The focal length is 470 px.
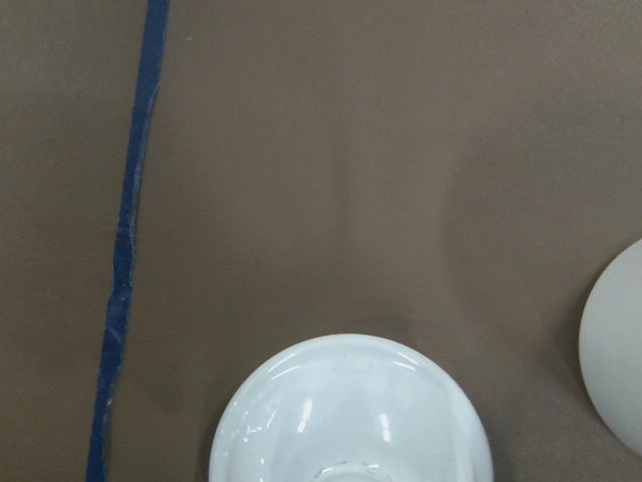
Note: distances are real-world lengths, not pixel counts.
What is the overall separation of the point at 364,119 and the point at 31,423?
0.187m

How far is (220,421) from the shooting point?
17.8 cm

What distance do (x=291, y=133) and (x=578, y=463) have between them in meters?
0.176

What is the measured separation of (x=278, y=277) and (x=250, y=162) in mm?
49

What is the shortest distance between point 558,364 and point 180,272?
0.157 metres

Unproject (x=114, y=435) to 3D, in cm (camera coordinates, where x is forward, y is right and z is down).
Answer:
(19.1, -8.5, 7.9)

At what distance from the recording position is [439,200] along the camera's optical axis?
0.624 ft

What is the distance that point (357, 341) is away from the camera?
0.174m

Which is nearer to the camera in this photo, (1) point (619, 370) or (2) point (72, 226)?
(1) point (619, 370)

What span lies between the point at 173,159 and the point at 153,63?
0.136 ft

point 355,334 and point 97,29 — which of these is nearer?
point 355,334

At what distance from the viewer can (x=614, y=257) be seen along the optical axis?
0.614 ft

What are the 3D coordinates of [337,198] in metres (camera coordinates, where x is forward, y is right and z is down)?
(0.191, 0.007, -0.019)

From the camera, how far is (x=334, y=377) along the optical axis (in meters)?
0.171

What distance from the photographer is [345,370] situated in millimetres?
171

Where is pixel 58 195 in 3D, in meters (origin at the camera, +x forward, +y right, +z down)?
(0.196, -0.110, -0.020)

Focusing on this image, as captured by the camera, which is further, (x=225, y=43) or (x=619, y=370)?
(x=225, y=43)

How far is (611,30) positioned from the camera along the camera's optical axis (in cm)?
19.0

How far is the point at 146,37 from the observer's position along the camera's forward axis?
19.7 cm

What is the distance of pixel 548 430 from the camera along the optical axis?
0.608 feet

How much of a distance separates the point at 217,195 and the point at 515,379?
0.465 feet
